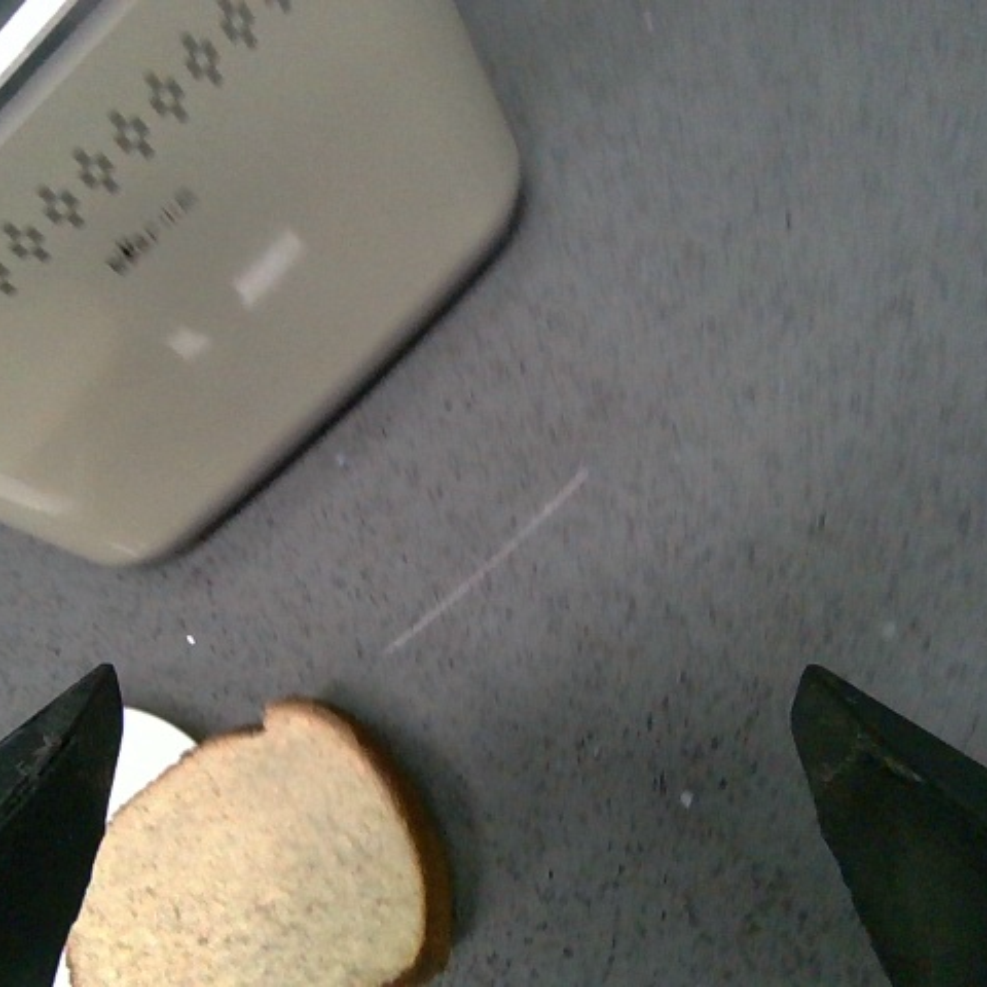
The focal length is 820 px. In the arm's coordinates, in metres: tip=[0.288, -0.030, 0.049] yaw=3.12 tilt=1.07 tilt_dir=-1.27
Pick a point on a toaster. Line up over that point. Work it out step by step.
Toaster: at (58, 258)
Going straight down, the gripper lands at: (691, 812)
Error right in the picture ≈ -0.118 m
Error up in the picture ≈ 0.133 m
Picture right, in the arm's axes = (cos(yaw), sin(yaw)) = (cos(3.12), sin(3.12)) = (-1.000, 0.022)
Picture up, in the arm's axes = (-sin(yaw), cos(yaw)) = (-0.022, -1.000)
Move = error right × picture right + error up × picture up = -0.118 × (-1.000, 0.022) + 0.133 × (-0.022, -1.000) = (0.115, -0.136) m
New position = tip + move = (0.288, -0.030) + (0.115, -0.136) = (0.403, -0.166) m
Length of the move = √(0.115² + (-0.136)²) = 0.178 m
Lined up already (within 0.02 m)? 0.178 ≥ 0.02, so no
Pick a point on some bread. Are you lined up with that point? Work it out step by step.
Bread: at (278, 862)
Going straight down, the gripper lands at: (691, 812)
Error right in the picture ≈ -0.113 m
Error up in the picture ≈ -0.013 m
Picture right, in the arm's axes = (cos(yaw), sin(yaw)) = (cos(3.12), sin(3.12)) = (-1.000, 0.022)
Picture up, in the arm's axes = (-sin(yaw), cos(yaw)) = (-0.022, -1.000)
Move = error right × picture right + error up × picture up = -0.113 × (-1.000, 0.022) + (-0.013) × (-0.022, -1.000) = (0.113, 0.011) m
New position = tip + move = (0.288, -0.030) + (0.113, 0.011) = (0.401, -0.019) m
Length of the move = √(0.113² + 0.011²) = 0.114 m
Lined up (within 0.02 m)? 0.114 ≥ 0.02, so no
